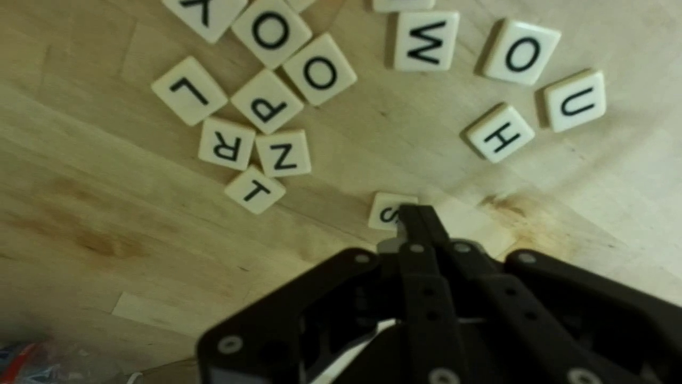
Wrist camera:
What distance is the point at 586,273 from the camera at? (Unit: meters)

0.113m or so.

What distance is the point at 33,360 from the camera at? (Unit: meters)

0.203m or so.

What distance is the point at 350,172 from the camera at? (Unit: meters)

0.160m or so.

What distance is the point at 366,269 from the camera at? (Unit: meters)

0.116m or so.

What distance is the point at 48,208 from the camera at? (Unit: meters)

0.168m or so.

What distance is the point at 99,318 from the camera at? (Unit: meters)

0.218m or so.

